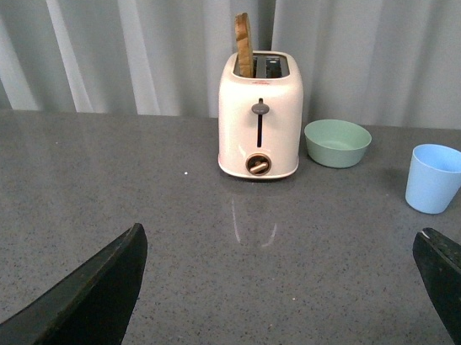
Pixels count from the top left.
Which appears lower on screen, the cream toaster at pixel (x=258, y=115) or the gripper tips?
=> The gripper tips.
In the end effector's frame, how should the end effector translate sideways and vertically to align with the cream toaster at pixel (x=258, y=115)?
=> Right: 0.7 centimetres, down: 10.6 centimetres.
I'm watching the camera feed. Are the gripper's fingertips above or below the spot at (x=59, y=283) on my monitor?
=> Above.
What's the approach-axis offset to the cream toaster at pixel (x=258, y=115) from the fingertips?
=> 37.2 centimetres.
